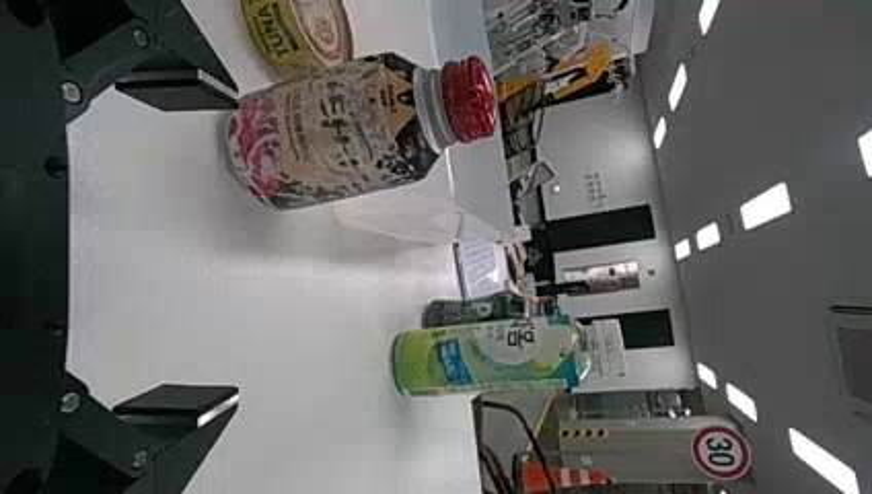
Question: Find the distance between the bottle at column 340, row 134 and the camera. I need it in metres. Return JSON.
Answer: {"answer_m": 0.204}

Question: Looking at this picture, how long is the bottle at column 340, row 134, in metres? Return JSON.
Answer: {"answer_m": 0.135}

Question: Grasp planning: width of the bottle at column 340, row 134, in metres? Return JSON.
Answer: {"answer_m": 0.061}

